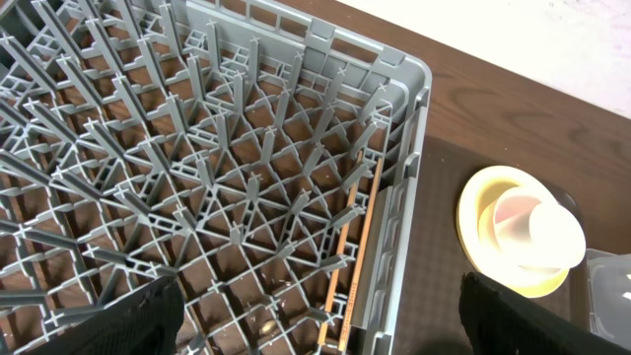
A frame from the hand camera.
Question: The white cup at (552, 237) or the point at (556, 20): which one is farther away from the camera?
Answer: My answer is the point at (556, 20).

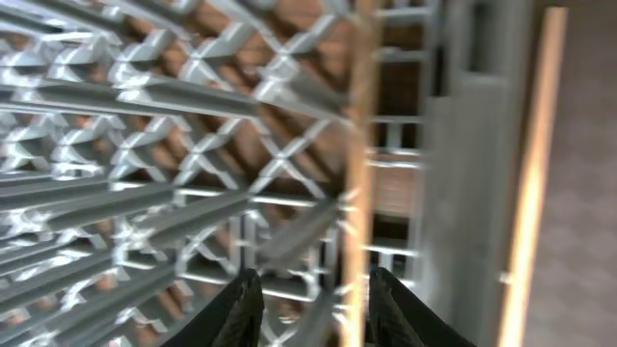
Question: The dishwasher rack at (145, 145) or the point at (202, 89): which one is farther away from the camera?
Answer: My answer is the dishwasher rack at (145, 145).

